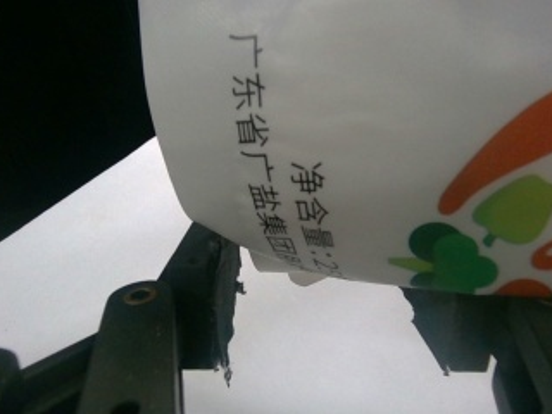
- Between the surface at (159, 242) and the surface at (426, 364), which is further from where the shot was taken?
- the surface at (159, 242)
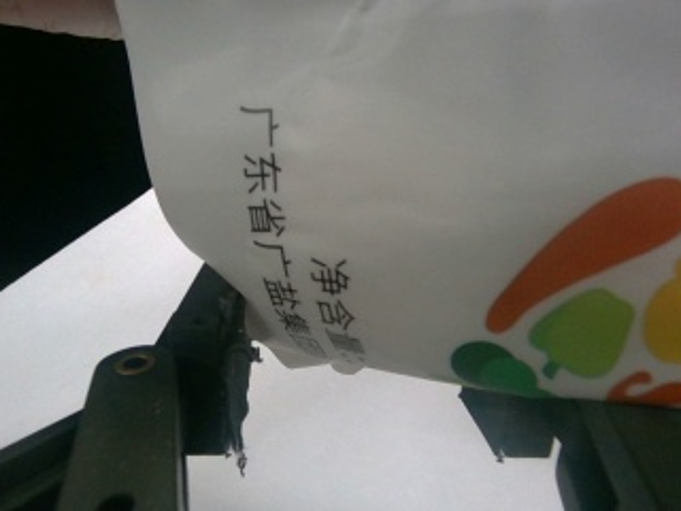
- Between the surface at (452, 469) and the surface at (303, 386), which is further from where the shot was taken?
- the surface at (303, 386)
